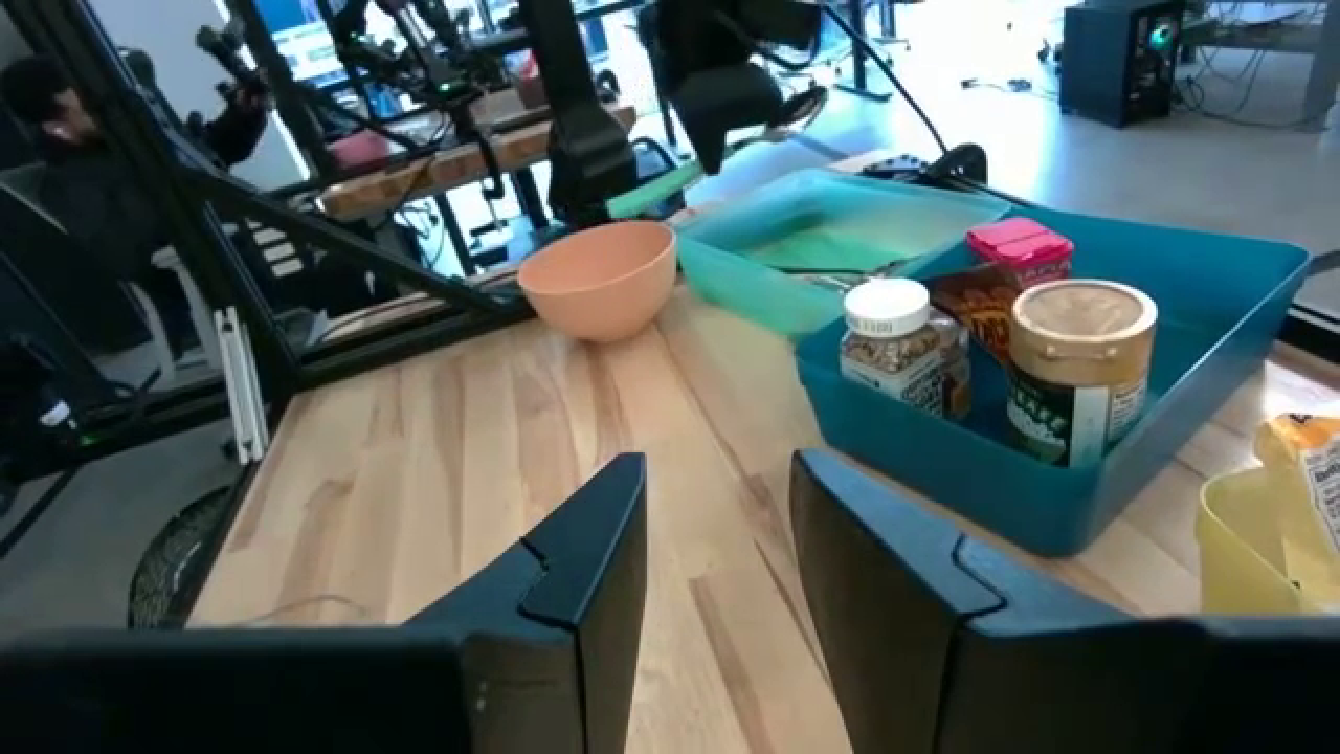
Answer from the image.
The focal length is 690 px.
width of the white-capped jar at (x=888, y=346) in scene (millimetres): 70
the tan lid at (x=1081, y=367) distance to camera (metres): 0.299
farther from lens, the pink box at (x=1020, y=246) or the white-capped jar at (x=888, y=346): pink box
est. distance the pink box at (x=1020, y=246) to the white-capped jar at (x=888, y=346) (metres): 0.147
